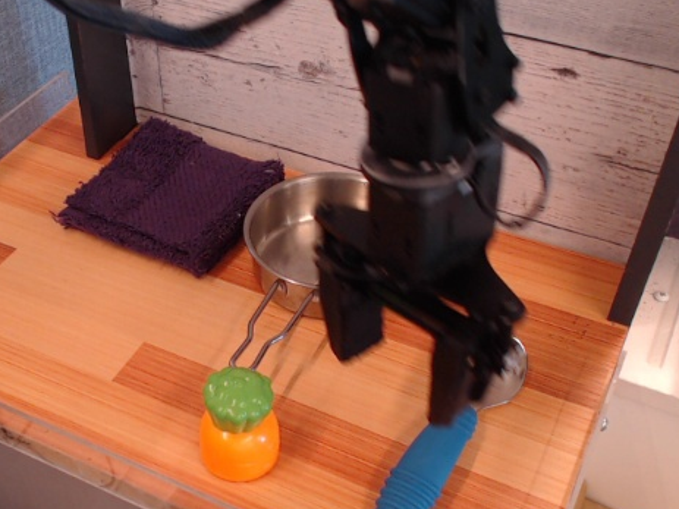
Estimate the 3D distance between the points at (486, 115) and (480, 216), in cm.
4.9
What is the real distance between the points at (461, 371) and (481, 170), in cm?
7.4
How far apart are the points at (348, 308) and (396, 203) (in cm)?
7.2
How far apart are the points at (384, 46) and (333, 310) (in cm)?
11.5
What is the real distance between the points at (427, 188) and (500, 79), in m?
0.044
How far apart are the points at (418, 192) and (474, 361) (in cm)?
6.9
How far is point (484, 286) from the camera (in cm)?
32.6
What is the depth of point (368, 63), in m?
0.295
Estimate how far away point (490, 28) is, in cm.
28.0
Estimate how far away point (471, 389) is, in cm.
36.4
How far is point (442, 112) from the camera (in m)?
0.291
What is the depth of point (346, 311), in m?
0.381
